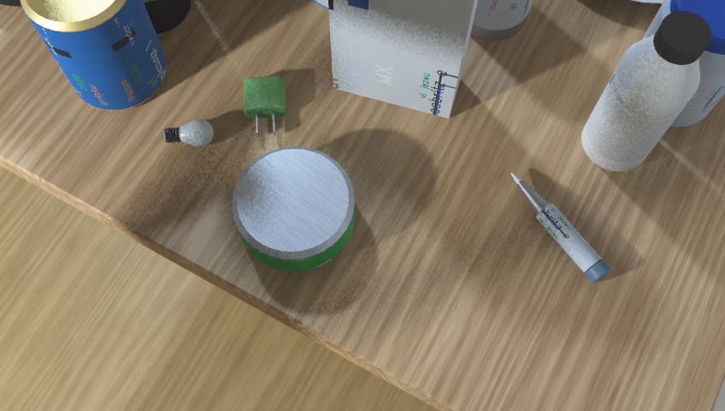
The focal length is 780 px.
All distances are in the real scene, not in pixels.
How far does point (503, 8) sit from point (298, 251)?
243mm

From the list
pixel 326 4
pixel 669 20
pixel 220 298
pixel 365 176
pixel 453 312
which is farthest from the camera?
pixel 220 298

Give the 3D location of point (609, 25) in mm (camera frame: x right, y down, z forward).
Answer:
(201, -147, 635)

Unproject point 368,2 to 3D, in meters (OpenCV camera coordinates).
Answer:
(0.004, -0.130, 0.499)

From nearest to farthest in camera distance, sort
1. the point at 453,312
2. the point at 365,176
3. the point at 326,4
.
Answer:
the point at 453,312, the point at 365,176, the point at 326,4

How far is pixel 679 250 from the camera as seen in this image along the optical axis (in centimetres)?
55.9

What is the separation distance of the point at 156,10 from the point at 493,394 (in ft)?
1.250

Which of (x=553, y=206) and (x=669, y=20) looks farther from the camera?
(x=553, y=206)

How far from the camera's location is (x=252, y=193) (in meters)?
0.537

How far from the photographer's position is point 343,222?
52.9cm

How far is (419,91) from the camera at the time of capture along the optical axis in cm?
57.6

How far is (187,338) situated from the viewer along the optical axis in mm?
1261

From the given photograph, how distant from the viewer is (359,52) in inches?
21.80

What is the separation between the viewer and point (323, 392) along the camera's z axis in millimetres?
1228

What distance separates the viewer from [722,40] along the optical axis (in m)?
0.498

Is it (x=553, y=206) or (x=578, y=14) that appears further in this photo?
(x=578, y=14)

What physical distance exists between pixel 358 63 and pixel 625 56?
0.184 m

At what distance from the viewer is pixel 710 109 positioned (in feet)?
1.909

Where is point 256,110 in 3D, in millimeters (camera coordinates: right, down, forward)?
(-80, -72, 587)

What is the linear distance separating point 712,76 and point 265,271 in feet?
1.097

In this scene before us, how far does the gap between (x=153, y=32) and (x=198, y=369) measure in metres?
0.779

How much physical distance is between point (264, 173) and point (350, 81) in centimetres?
10.6
